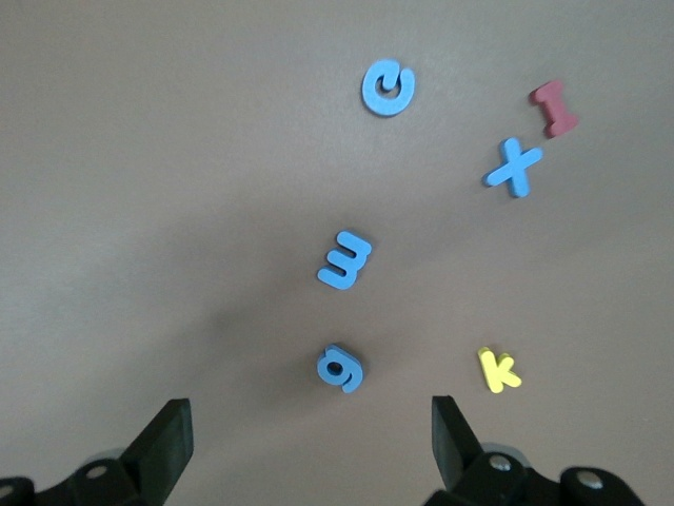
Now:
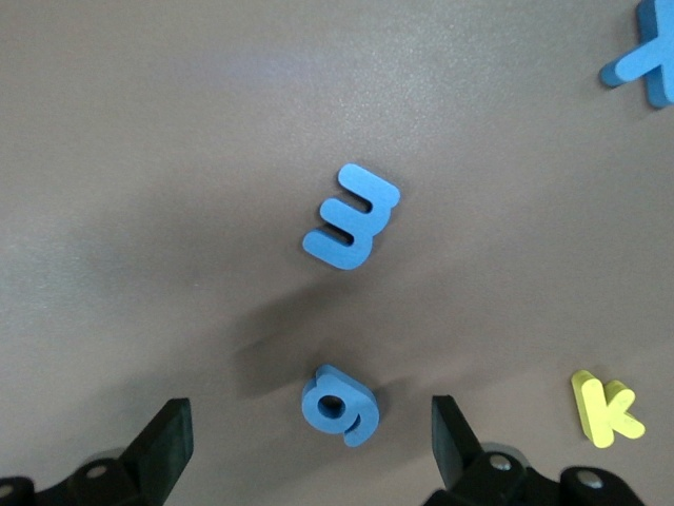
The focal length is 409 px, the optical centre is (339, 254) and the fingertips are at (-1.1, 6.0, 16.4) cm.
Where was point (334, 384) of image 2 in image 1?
[336, 355]
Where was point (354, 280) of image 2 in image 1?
[347, 295]
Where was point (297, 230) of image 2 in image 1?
[313, 267]
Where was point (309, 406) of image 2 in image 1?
[321, 368]
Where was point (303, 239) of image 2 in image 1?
[318, 273]
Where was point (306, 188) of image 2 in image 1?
[318, 243]
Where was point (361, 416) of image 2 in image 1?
[352, 374]
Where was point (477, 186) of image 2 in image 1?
[416, 241]
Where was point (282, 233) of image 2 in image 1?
[305, 269]
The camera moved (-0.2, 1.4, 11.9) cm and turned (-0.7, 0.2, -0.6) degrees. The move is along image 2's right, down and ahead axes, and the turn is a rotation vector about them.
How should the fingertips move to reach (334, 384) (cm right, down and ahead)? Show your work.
Same point in image 1: (336, 355)
Lens distortion: small
With the camera's turn undone = (336, 355) rotated by (0.7, -0.2, 0.6) degrees = (334, 350)
Disparity in y = 350 - 384 = -34 px
Pixels from centre = 350 - 254 = 96 px
Depth = (focal length * move down - pixels from centre * move ahead) / disparity = (409 * 1.4 - 96 * 11.9) / (-34) = (572.6 - 1142.4) / (-34) = -569.8 / (-34) = 16.8 cm
Right of the camera = (x - centre x) * depth / focal length = (334 - 339) * 16.8 / 409 = -0.2 cm
Down from the camera = (y - centre y) * depth / focal length = (384 - 254) * 16.8 / 409 = 5.3 cm
Offset = (right, down, depth) - fingertips = (-0.2, 5.3, 16.8) - (-1.1, 6.0, 16.4) = (0.9, -0.7, 0.4) cm
Would the fingertips close on that exact spot? yes
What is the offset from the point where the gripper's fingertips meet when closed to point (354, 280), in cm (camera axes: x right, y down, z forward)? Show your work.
Same point in image 1: (347, 295)
Lens distortion: small, but the parallax is too slight for a reliable depth
Estimated depth ≈ 15.9 cm
Right of the camera = (x - centre x) * depth / focal length = (354 - 339) * 15.9 / 409 = 0.6 cm
Down from the camera = (y - centre y) * depth / focal length = (280 - 254) * 15.9 / 409 = 1.0 cm
Offset = (right, down, depth) - fingertips = (0.6, 1.0, 15.9) - (-1.1, 6.0, 16.4) = (1.7, -5.0, -0.5) cm
Would the fingertips close on that exact spot? no
